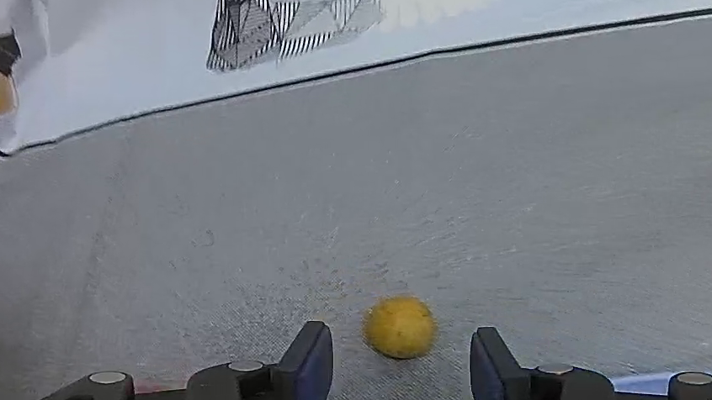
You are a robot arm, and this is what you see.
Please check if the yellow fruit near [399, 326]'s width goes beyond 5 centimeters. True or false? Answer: False
